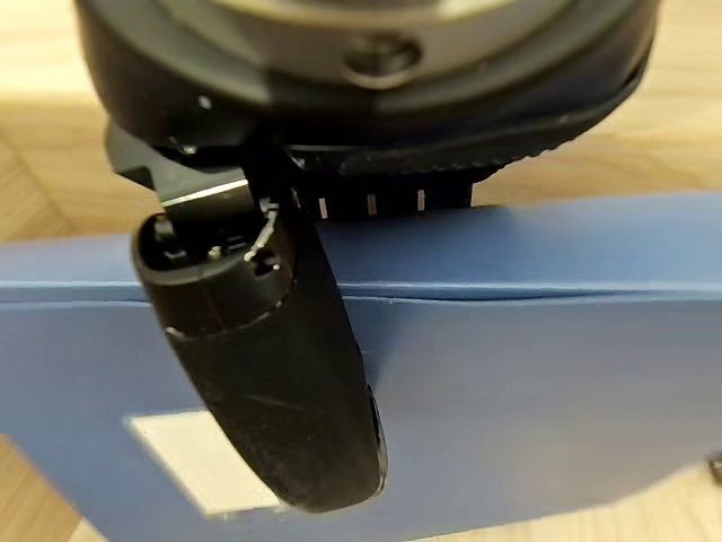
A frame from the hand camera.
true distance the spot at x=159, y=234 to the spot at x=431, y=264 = 6.5 centimeters.
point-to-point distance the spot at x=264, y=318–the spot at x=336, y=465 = 4.7 centimeters.
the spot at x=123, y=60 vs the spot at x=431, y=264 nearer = The spot at x=123, y=60.
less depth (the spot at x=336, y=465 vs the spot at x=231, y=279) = The spot at x=231, y=279.
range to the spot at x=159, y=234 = 6.2 centimeters.
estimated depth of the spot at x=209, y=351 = 6.1 centimeters.
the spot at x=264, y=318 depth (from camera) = 6.0 centimeters.
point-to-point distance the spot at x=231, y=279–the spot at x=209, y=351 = 1.5 centimeters.
